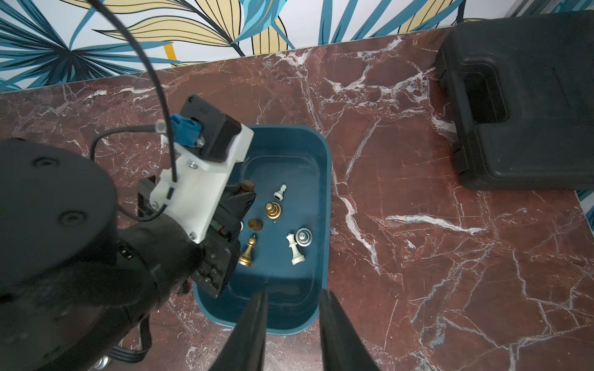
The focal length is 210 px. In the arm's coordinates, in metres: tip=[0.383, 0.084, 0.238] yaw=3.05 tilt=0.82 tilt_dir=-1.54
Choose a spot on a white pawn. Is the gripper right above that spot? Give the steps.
White pawn: pixel (298, 258)
Spot straight below the gripper: (311, 276)
Gap right in the picture ≈ -0.018 m
Gap up in the picture ≈ 0.022 m
Picture right, in the arm's axes = (cos(yaw), sin(yaw)) = (cos(3.05), sin(3.05)) = (-0.996, 0.091)
Picture up, in the arm's axes = (-sin(yaw), cos(yaw)) = (-0.091, -0.996)
Move = gap right · picture right + gap up · picture up = -0.018 · (-0.996, 0.091) + 0.022 · (-0.091, -0.996) = (0.016, -0.024) m
Goal = tip + move = (0.383, 0.084) + (0.016, -0.024) = (0.399, 0.060) m
Length of the move = √(0.016² + (-0.024)²) = 0.029 m
Lined up (within 0.02 m)? 0.029 ≥ 0.02, so no
